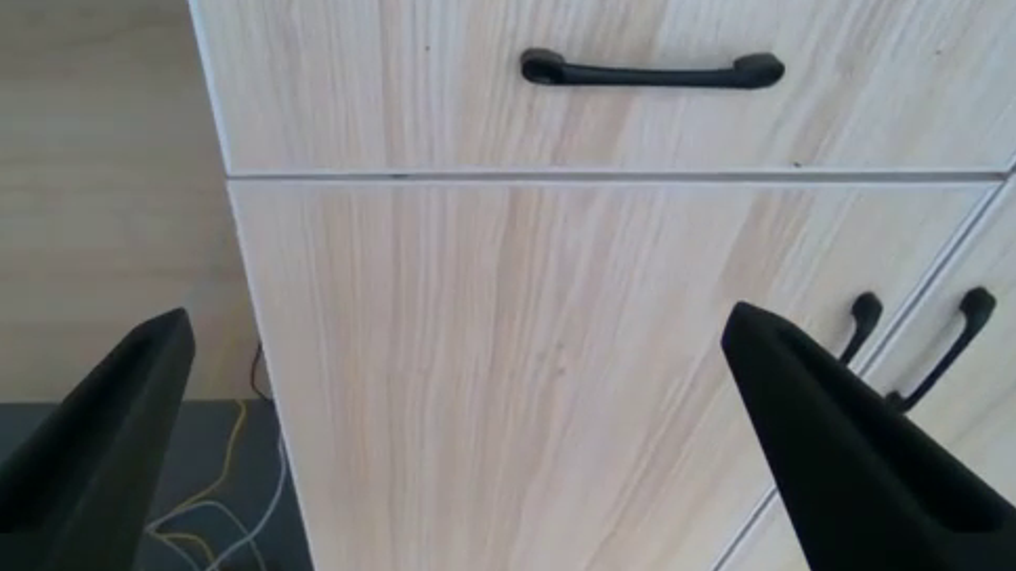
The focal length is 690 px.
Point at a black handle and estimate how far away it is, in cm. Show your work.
Pixel: (649, 72)
Endpoints: (521, 67), (783, 71)
Size in pixels = √((783 − 521)² + (71 − 67)²) = 262 px
Physical size ≈ 14.1 cm
Depth = focal length × physical size / size in pixels = 690 × 14.1 / 262 = 37.1 cm
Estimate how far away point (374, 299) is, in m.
0.499
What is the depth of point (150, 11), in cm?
79.3
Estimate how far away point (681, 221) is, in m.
0.453
